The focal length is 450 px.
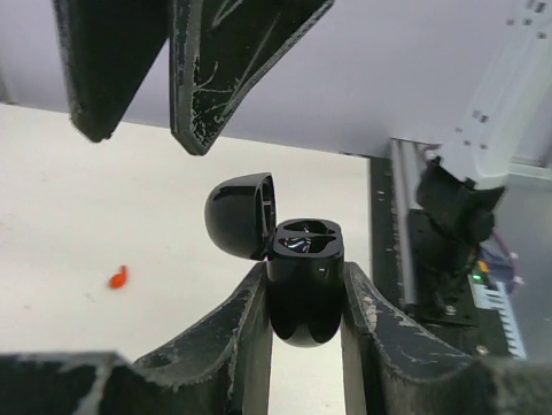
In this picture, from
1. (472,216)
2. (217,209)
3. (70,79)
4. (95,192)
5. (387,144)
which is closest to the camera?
(217,209)

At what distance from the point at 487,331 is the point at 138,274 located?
401 mm

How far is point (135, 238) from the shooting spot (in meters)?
0.57

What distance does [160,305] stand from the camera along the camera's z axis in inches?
19.35

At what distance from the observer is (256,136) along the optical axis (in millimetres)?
846

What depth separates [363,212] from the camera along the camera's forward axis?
64.1 cm

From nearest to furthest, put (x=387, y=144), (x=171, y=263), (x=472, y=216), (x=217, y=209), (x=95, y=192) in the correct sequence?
(x=217, y=209), (x=472, y=216), (x=171, y=263), (x=95, y=192), (x=387, y=144)

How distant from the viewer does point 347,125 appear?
2.644 ft

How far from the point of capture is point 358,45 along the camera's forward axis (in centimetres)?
71.5

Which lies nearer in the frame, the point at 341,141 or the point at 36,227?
the point at 36,227

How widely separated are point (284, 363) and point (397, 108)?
1.662ft

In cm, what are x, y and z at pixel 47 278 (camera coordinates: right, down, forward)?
(-25.0, 7.8, 50.9)

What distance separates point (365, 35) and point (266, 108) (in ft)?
0.70

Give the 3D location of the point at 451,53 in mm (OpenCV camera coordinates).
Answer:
(283, -249, 701)

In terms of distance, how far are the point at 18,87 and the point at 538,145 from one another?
94.8 cm

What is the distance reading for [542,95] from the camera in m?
0.40

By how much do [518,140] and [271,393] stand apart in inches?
13.55

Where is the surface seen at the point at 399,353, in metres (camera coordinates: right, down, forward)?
(0.021, 0.025, 0.075)

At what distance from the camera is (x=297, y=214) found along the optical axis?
624 mm

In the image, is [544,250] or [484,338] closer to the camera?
[484,338]

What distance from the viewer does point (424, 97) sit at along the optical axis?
753 millimetres

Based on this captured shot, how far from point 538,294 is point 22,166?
72.1 cm
